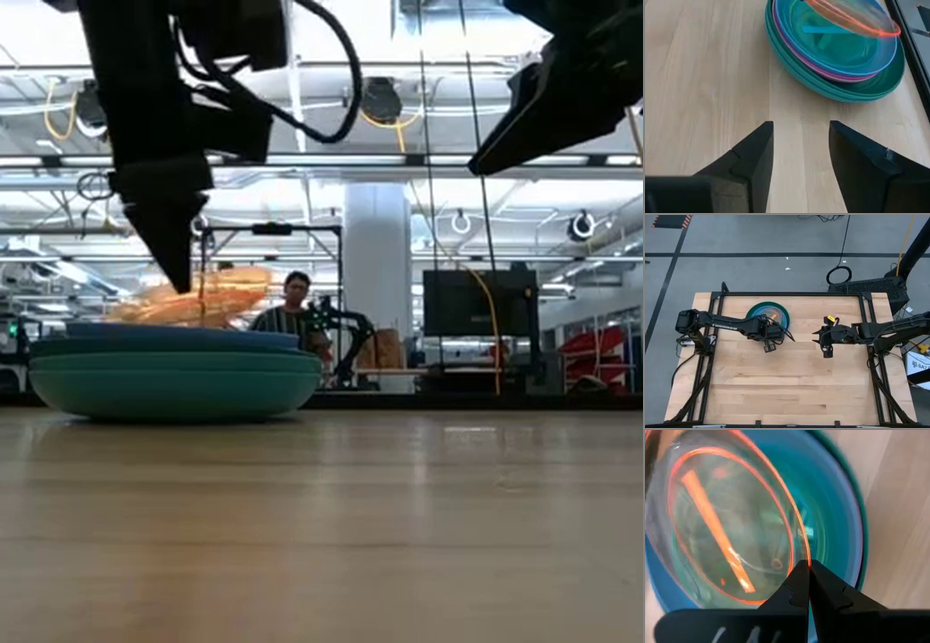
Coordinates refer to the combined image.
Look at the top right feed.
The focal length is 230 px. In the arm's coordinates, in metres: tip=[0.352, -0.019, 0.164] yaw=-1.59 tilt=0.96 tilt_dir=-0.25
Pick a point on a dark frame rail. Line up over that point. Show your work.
Dark frame rail: at (918, 82)
Spot straight below the gripper: (737, 189)
Offset right in the image ≈ 0.327 m
Offset up in the image ≈ 0.205 m
Image right, in the arm's axes = (cos(yaw), sin(yaw)) = (cos(-1.59), sin(-1.59)) = (-0.019, -1.000)
Image up, in the arm's axes = (-sin(yaw), cos(yaw)) = (1.000, -0.019)
Move = offset right · image right + offset up · image up = 0.327 · (-0.019, -1.000) + 0.205 · (1.000, -0.019) = (0.199, -0.331) m
New position = tip + move = (0.352, -0.019) + (0.199, -0.331) = (0.551, -0.350) m
Length of the move = √(0.199² + (-0.331)²) = 0.386 m
Lined up to begin with (within 0.02 m)? 0.386 ≥ 0.02, so no
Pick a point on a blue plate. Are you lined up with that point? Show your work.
Blue plate: at (868, 58)
Spot straight below the gripper: (737, 189)
Offset right in the image ≈ 0.165 m
Offset up in the image ≈ 0.177 m
Image right, in the arm's axes = (cos(yaw), sin(yaw)) = (cos(-1.59), sin(-1.59)) = (-0.019, -1.000)
Image up, in the arm's axes = (-sin(yaw), cos(yaw)) = (1.000, -0.019)
Move = offset right · image right + offset up · image up = 0.165 · (-0.019, -1.000) + 0.177 · (1.000, -0.019) = (0.174, -0.168) m
New position = tip + move = (0.352, -0.019) + (0.174, -0.168) = (0.526, -0.187) m
Length of the move = √(0.174² + (-0.168)²) = 0.242 m
Lined up (within 0.02 m)? 0.242 ≥ 0.02, so no
